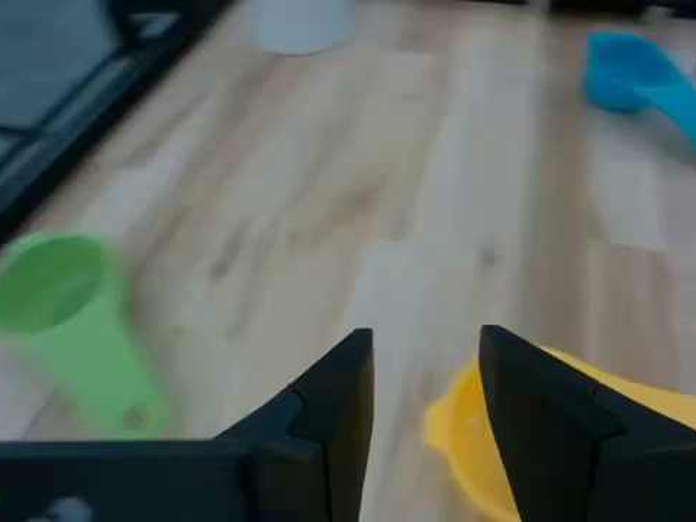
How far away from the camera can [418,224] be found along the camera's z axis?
0.299 m

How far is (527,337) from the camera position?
0.243m

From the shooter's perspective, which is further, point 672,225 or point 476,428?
point 672,225

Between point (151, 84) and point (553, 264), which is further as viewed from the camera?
point (151, 84)

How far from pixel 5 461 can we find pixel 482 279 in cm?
25.4

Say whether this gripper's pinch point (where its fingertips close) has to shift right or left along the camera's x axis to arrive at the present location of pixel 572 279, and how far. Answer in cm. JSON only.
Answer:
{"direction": "right", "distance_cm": 11.2}

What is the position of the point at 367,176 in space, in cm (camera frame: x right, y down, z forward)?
(1.5, -6.0, 33.1)

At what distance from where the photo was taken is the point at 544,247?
0.279 metres

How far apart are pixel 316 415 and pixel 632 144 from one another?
0.353 metres

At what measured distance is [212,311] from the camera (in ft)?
0.898

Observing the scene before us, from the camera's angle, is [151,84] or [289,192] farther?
[151,84]

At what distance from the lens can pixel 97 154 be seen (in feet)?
1.221

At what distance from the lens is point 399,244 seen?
0.954 ft

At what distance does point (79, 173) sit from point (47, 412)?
0.616 feet

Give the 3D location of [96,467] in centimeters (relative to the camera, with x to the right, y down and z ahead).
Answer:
(-1.9, 1.6, 3.7)

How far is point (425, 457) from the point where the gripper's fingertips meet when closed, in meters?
0.127

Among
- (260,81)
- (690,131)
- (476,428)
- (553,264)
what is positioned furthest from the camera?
(260,81)

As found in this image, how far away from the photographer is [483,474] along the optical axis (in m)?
0.173

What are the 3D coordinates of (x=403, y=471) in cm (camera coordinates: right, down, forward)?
(2.6, 9.5, 20.9)

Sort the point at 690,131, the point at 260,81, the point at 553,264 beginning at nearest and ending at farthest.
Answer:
the point at 553,264 < the point at 690,131 < the point at 260,81

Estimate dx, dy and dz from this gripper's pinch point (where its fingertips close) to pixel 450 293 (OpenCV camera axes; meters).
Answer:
(0.040, -0.002, 0.157)

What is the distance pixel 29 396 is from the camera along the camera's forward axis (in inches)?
9.91

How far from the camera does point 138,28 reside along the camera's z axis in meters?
0.476

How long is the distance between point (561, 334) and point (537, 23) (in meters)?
0.341

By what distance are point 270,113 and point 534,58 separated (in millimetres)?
236

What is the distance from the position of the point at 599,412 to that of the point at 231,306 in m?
0.235

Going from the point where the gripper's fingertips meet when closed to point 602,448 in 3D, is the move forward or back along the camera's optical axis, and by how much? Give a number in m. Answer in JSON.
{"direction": "back", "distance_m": 0.054}
